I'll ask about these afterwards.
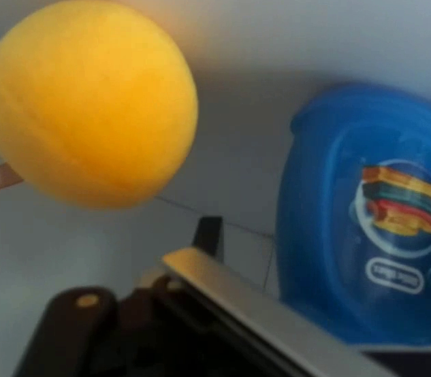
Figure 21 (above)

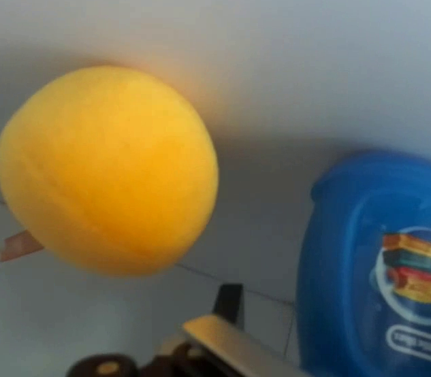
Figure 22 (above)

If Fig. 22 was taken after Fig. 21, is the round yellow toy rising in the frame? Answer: no
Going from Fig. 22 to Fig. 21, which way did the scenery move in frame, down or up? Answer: up
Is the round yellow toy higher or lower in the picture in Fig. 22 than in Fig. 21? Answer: lower
